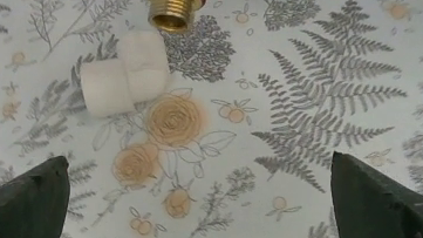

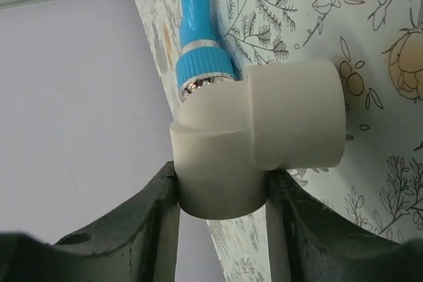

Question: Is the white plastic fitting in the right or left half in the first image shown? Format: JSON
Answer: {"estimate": "left"}

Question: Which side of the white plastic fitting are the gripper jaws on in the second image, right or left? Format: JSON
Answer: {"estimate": "left"}

